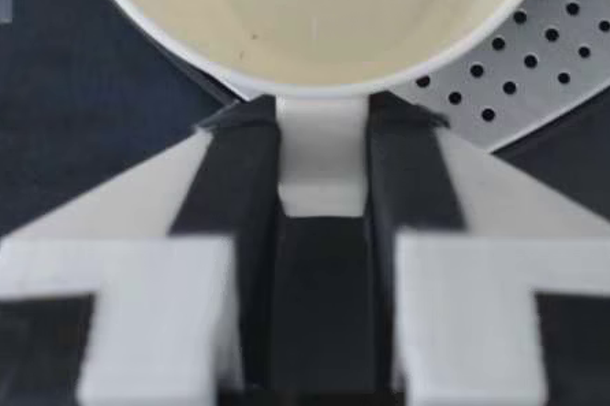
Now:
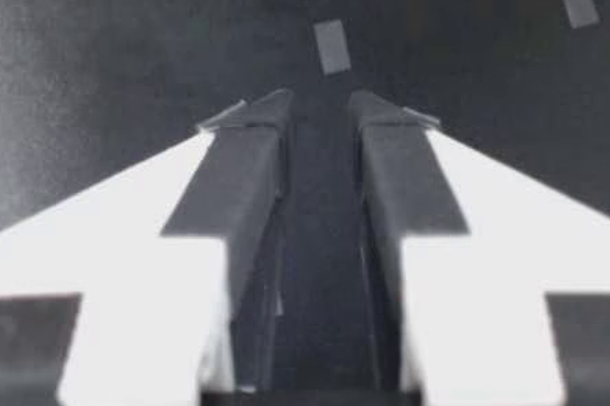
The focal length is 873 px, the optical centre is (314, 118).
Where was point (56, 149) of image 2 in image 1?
out of view
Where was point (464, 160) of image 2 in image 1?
on the gripper
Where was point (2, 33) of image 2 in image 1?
out of view
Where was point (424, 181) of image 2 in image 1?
on the gripper
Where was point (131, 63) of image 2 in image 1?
out of view
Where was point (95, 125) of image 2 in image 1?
out of view
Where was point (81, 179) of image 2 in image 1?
out of view
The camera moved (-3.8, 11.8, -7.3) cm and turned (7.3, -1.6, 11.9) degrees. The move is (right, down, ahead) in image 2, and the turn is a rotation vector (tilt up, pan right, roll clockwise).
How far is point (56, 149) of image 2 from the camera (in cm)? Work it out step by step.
Match in image 1: out of view, so can't triangulate
Estimated depth ≈ 31.1 cm
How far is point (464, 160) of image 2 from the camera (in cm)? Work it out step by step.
Match in image 1: it moves with the camera, so can't triangulate
Estimated depth ≈ 9.2 cm
